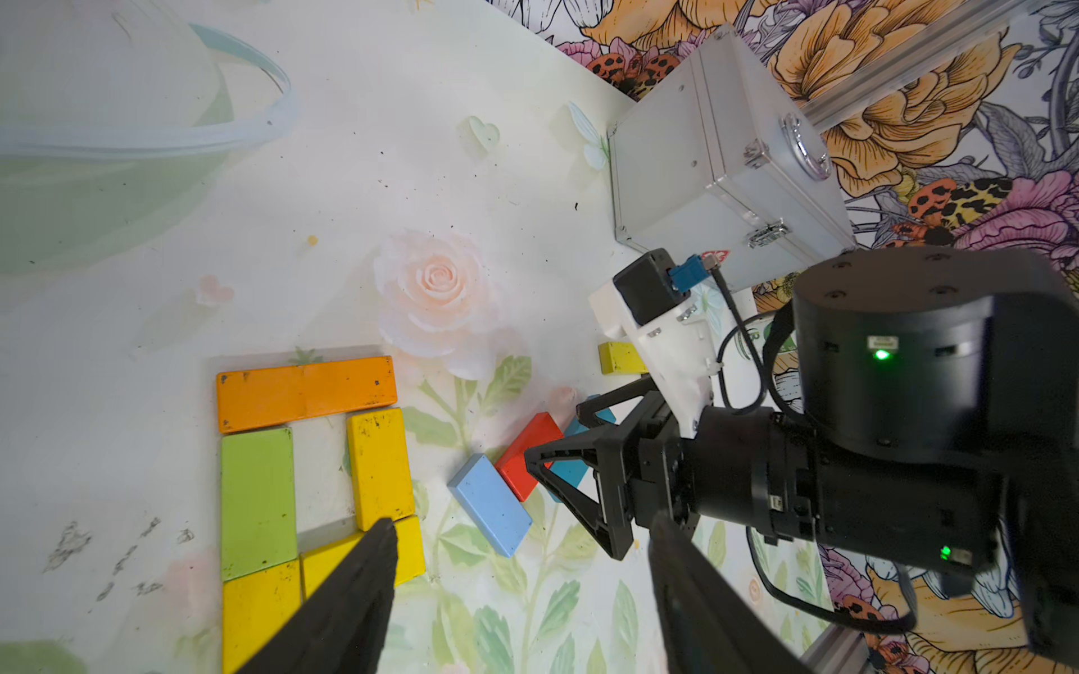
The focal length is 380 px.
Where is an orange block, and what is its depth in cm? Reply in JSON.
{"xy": [271, 396], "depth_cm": 19.9}
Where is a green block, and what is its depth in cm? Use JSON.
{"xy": [256, 455], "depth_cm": 18.9}
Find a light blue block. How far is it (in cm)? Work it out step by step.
Location: (481, 492)
Endpoints: (463, 467), (520, 543)
Apparent size = √((520 − 463)² + (543 − 467)²) = 95 px
Real size ≈ 6.2 cm
Depth = focal length × real size ÷ apparent size = 380 × 6.2 ÷ 95 = 24.8 cm
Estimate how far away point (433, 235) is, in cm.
29.9
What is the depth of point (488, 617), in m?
0.246
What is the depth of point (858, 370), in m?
0.141
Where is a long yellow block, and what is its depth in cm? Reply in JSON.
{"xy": [320, 560], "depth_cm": 19.2}
